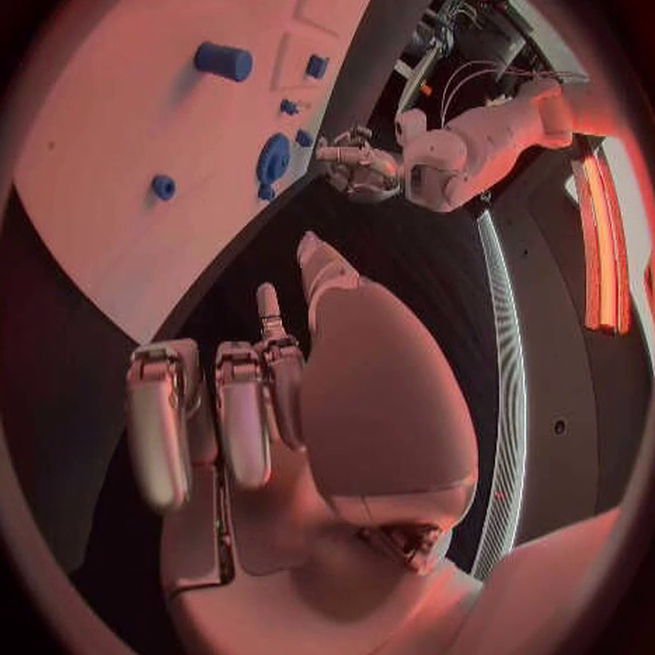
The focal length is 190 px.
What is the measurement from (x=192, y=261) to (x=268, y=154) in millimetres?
141

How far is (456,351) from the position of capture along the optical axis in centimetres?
99.2

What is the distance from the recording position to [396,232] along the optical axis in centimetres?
104.4

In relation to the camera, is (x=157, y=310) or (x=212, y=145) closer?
(x=212, y=145)

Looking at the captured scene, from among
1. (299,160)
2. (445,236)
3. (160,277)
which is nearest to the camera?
(160,277)

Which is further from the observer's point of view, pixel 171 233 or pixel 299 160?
pixel 299 160

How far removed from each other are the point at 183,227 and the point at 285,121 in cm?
17.1

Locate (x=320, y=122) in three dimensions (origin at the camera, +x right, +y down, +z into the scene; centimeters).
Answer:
(-1.0, -30.4, 26.8)

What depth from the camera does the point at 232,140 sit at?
133 mm

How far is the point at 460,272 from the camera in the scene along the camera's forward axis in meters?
1.24

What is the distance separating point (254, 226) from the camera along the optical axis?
0.30m

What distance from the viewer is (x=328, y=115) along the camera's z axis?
276 mm

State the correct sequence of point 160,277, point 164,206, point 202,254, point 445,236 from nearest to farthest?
point 164,206 < point 160,277 < point 202,254 < point 445,236

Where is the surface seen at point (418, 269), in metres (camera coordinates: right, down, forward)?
(0.546, -0.273, 1.030)

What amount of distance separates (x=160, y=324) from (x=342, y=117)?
491 millimetres

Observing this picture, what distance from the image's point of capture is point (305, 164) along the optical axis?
1.095 feet

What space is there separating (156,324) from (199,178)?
13.9 cm

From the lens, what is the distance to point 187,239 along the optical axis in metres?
0.15

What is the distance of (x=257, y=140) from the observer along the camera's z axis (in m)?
0.17

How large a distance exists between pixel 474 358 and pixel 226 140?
146.3 cm

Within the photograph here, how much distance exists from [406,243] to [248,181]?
41.85 inches

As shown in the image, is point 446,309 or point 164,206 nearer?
point 164,206

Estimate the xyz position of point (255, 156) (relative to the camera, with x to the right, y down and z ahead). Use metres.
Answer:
(-0.086, -0.168, 0.182)
